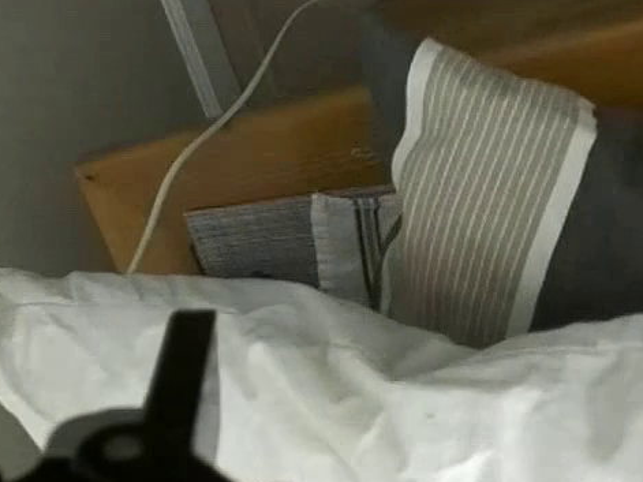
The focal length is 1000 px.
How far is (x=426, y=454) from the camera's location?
39.6cm

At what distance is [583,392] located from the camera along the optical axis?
1.265 ft

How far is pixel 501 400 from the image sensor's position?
38.8 cm

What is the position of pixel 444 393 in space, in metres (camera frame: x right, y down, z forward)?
(0.048, 0.059, 0.392)

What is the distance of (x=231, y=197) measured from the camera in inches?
29.52

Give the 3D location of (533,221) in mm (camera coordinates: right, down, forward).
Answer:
(100, -9, 477)

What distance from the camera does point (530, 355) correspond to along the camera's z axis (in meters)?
0.396

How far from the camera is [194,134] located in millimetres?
759

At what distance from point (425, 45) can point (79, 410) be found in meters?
0.255

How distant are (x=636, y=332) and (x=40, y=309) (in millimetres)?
299

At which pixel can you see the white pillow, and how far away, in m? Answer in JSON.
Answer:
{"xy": [488, 463], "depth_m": 0.389}

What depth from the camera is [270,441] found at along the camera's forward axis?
0.439m

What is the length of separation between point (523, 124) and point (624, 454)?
0.172 meters

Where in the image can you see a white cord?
[268,58]

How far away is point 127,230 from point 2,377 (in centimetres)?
29.4

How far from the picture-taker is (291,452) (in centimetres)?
43.5

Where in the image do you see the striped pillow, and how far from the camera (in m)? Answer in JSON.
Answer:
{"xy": [638, 217], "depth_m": 0.459}
